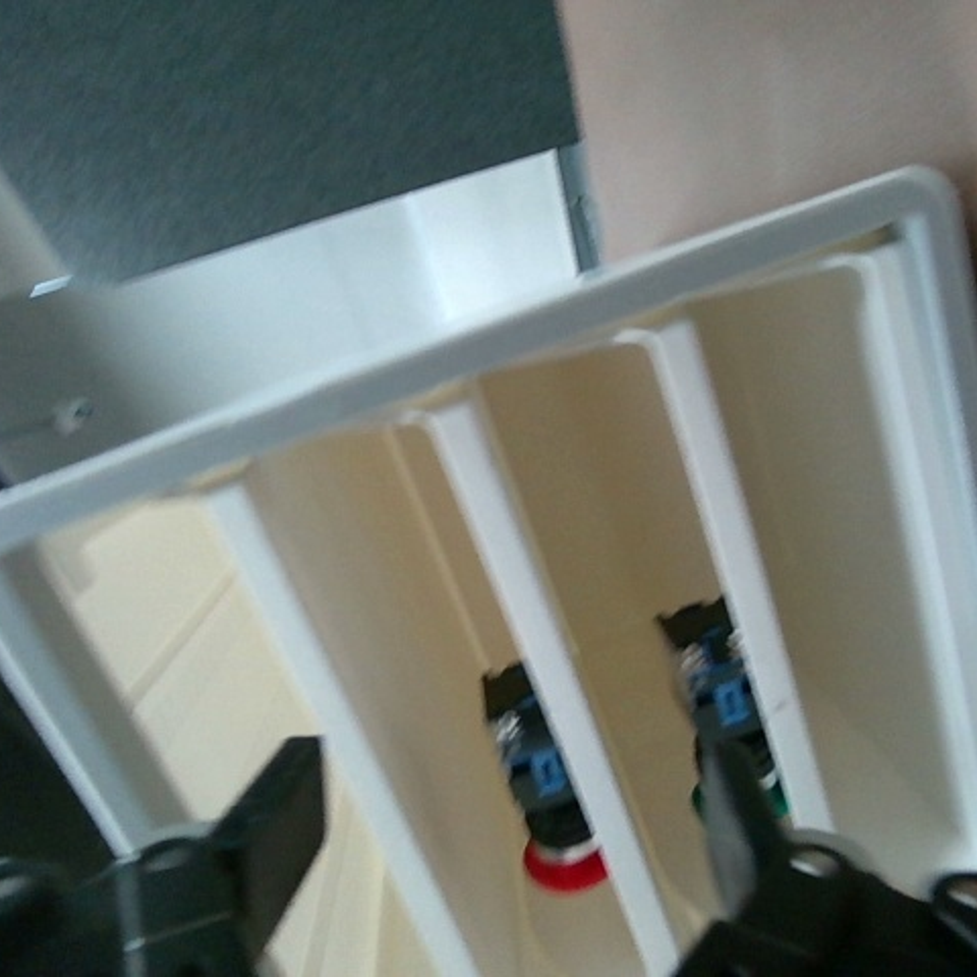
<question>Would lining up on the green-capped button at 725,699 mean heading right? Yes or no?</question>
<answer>Yes.</answer>
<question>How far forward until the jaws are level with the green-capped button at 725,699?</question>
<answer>10.6 centimetres.</answer>
